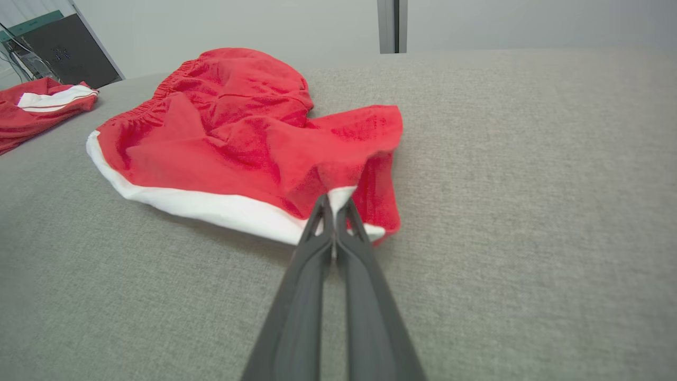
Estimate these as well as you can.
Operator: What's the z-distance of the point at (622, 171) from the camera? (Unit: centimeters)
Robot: That's 14.8cm.
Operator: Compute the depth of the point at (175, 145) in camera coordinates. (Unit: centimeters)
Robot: That's 18.8cm.
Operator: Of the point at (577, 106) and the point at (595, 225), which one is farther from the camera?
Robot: The point at (577, 106), by depth.
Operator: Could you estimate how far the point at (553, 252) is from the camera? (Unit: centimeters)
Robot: It's roughly 12.4cm from the lens.
